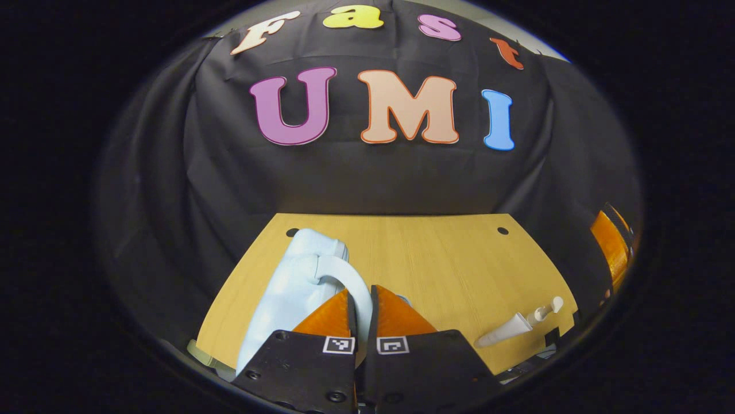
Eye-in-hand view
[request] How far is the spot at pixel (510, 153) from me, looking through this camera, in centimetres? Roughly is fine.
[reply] 57
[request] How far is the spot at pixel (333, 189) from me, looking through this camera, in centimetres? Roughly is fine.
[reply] 66
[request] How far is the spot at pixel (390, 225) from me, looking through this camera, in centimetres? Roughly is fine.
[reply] 67
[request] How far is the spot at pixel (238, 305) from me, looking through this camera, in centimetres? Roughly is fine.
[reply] 34
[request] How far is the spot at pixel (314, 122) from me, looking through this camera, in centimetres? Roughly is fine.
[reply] 50
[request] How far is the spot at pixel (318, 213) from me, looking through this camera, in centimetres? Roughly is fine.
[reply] 73
